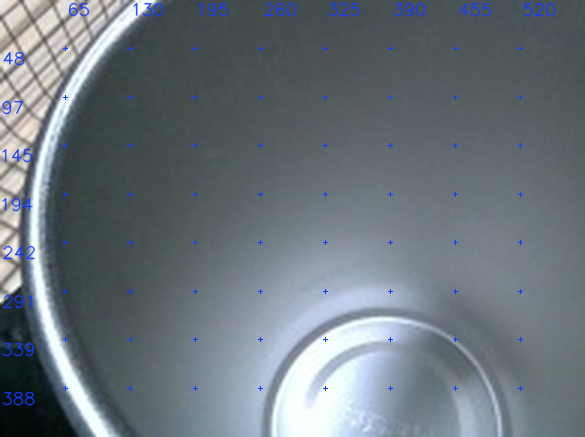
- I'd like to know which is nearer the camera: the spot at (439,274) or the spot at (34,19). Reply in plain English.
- The spot at (439,274) is the nearer one.
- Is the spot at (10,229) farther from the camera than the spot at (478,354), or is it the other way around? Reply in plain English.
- the spot at (10,229)
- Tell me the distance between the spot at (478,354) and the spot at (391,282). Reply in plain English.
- Straight line: 23 mm.
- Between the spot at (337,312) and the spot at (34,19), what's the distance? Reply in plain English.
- ~306 mm
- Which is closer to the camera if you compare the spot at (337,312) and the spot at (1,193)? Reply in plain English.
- Going with the spot at (337,312).
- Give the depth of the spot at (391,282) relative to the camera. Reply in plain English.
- I'd estimate 136 mm.
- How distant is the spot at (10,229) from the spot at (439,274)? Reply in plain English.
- Roughly 241 mm in a straight line.
